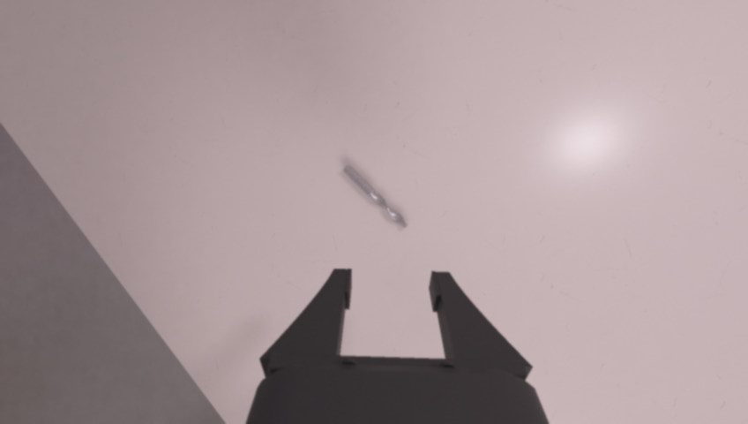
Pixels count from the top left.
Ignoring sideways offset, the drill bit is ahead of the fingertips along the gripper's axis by 107 millimetres.
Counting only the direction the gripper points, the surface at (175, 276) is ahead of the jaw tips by 95 millimetres.
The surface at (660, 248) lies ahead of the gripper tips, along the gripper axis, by 60 millimetres.
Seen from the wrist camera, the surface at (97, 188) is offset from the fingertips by 302 millimetres to the left.
